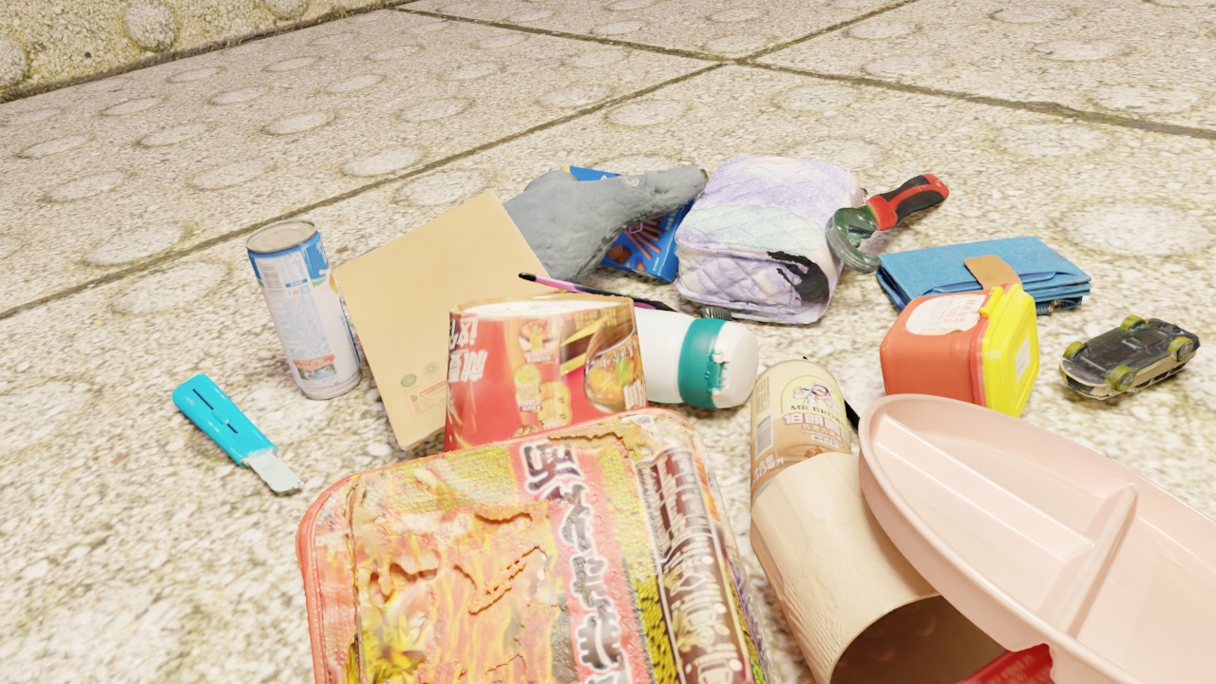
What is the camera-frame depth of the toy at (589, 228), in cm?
76.1
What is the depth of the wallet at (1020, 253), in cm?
68.3
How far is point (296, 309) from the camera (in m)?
0.65
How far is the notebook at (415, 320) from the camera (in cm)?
64.9
